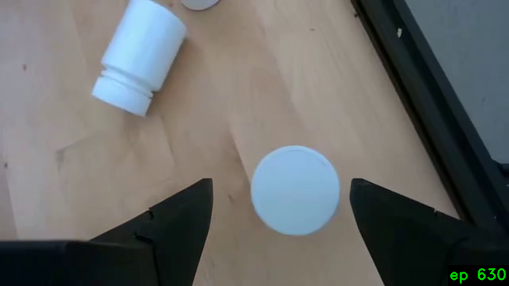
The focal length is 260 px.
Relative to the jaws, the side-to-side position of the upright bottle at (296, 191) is 5mm right.
